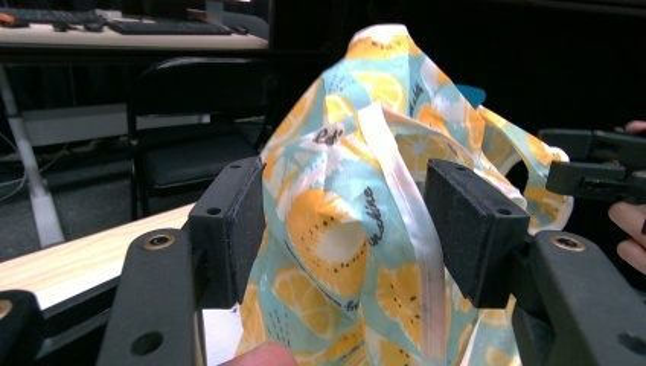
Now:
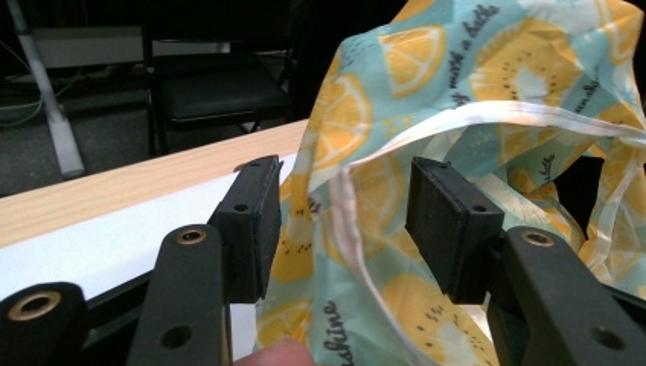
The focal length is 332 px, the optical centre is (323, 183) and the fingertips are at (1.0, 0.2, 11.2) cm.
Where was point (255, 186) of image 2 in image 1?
[197, 225]
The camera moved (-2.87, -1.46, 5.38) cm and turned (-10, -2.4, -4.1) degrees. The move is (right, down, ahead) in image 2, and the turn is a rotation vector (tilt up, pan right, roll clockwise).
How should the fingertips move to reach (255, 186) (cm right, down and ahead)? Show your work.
Same point in image 1: (197, 225)
Lens distortion: small
Corrected for the turn = (197, 225) rotated by (10, 2.4, 4.1) degrees = (213, 158)
Shift in x = 213 - 255 = -42 px
Pixels from centre = 213 - 323 = -110 px
Depth = (focal length · move right - pixels from centre · move ahead) / shift = (332 · (-2.87) - (-110) · 5.38) / (-42) = (-952.84 - (-591.8)) / (-42) = -361.04 / (-42) = 8.6 cm
Right of the camera = (x - centre x) · depth / focal length = (255 - 323) · 8.6 / 332 = -1.8 cm
Down from the camera = (y - centre y) · depth / focal length = (186 - 183) · 8.6 / 332 = 0.1 cm
From the fingertips = (right, down, depth) - fingertips = (-1.8, 0.1, 8.6) - (1.0, 0.2, 11.2) = (-2.8, -0.1, -2.6) cm
If I closed now, would that point be between the fingertips? maybe
